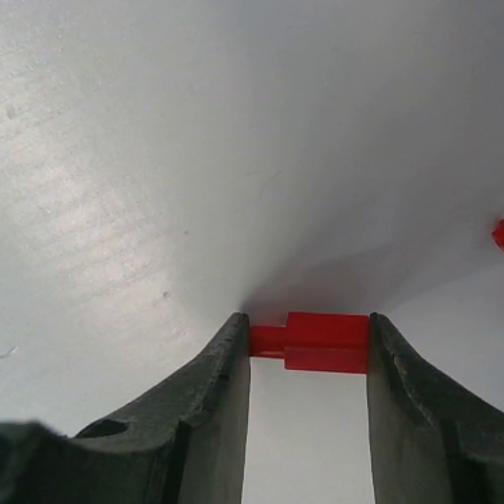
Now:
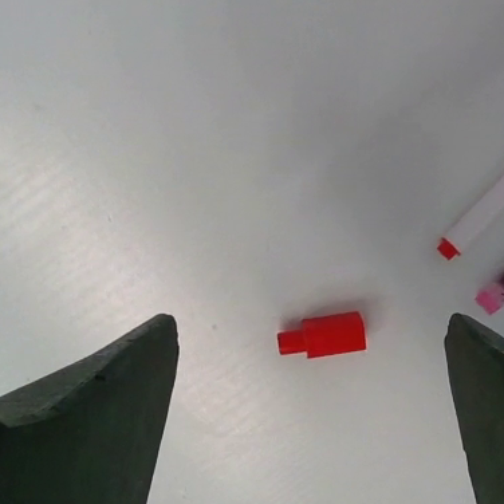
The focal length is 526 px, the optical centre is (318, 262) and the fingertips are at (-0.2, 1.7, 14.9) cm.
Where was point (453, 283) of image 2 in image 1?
[496, 278]
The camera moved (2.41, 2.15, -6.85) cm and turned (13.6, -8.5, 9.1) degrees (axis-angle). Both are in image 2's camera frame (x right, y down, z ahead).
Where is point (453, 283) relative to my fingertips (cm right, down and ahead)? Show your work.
Match in image 1: (496, 278)
Lens distortion: small
Corrected for the turn = (496, 278) rotated by (-13.6, 8.5, -9.1) degrees = (606, 373)
Disparity in x = 606 - 453 = 153 px
Pixels from centre = 606 - 318 = 288 px
Depth = (focal length × move right - pixels from centre × move ahead) / disparity = (526 × 2.41 - 288 × (-6.85)) / 153 = (1267.66 - (-1972.8)) / 153 = 3240.46 / 153 = 21.2 cm
Right of the camera = (x - centre x) × depth / focal length = (453 - 318) × 21.2 / 526 = 5.4 cm
Down from the camera = (y - centre y) × depth / focal length = (283 - 262) × 21.2 / 526 = 0.8 cm
Offset = (right, down, depth) - fingertips = (5.4, 0.8, 21.2) - (-0.2, 1.7, 14.9) = (5.6, -0.9, 6.3) cm
If I closed now, would that point be between the fingertips? no
